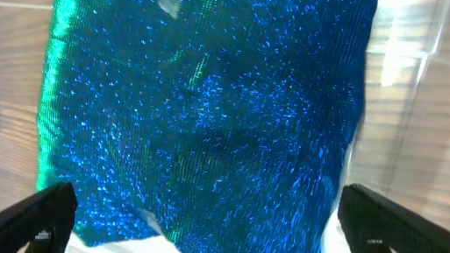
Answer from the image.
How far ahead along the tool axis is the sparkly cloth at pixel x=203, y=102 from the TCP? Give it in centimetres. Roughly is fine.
10
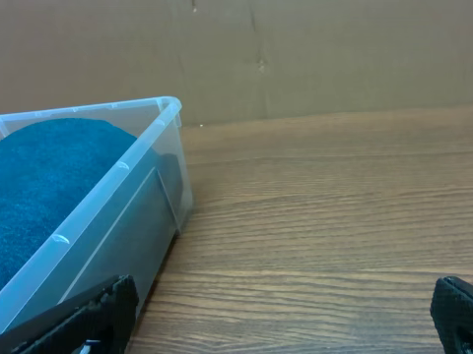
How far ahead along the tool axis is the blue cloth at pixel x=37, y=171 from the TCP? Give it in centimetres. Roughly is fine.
17
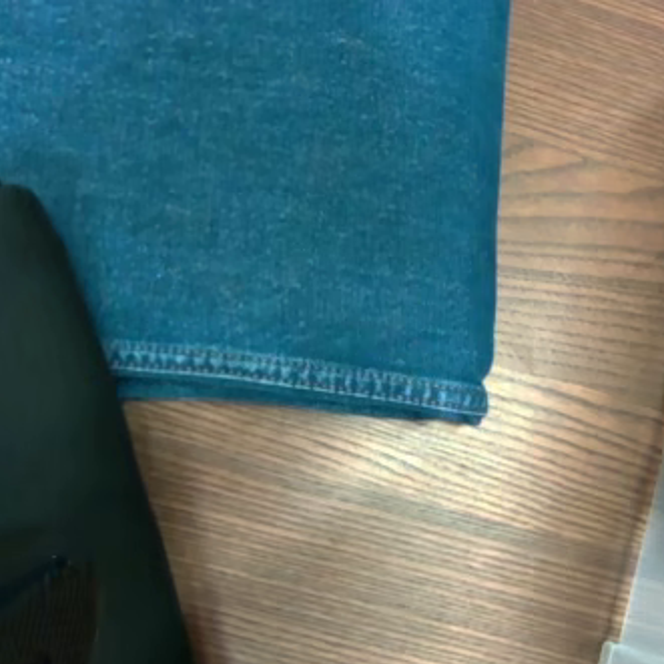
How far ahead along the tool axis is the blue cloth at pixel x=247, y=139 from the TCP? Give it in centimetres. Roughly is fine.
20
